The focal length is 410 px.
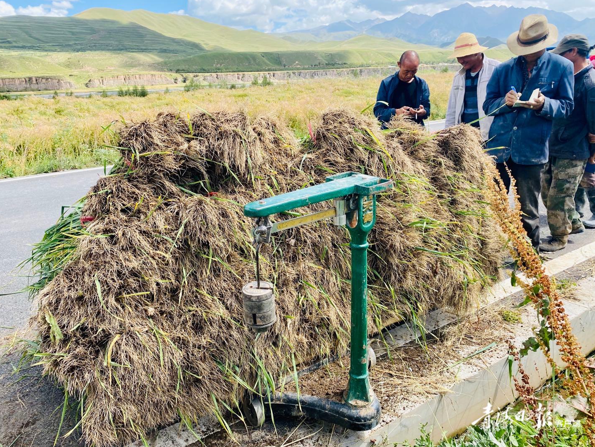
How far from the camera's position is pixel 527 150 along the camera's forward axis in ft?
11.7

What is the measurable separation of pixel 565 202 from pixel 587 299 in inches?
61.9

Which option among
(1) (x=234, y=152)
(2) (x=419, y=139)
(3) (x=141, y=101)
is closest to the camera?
(1) (x=234, y=152)

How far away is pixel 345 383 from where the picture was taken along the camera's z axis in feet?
7.14

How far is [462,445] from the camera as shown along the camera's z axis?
202 centimetres

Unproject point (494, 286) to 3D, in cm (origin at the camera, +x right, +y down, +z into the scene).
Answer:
(156, 49, 322)

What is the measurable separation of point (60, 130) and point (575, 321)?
12538 mm

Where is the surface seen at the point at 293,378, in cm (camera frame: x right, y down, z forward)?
(-2, 79, 209)

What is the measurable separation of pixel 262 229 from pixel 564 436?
6.15ft

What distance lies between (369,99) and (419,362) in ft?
63.1

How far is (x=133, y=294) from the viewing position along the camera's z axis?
1.74m

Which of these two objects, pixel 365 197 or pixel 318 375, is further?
pixel 318 375

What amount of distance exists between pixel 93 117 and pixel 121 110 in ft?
22.7

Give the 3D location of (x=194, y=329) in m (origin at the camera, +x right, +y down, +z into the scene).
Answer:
(-0.46, 0.48, 1.84)

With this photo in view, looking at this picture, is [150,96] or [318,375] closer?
[318,375]

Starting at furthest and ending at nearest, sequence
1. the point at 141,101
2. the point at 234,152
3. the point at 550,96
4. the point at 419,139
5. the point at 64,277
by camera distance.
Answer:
1. the point at 141,101
2. the point at 550,96
3. the point at 419,139
4. the point at 234,152
5. the point at 64,277

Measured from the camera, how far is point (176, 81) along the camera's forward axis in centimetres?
6579

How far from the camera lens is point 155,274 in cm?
180

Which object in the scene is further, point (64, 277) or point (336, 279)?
point (336, 279)

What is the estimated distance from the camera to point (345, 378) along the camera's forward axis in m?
2.21

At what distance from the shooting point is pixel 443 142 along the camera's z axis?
9.48 feet

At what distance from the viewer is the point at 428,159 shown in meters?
2.78

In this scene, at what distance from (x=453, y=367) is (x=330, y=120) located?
1613mm
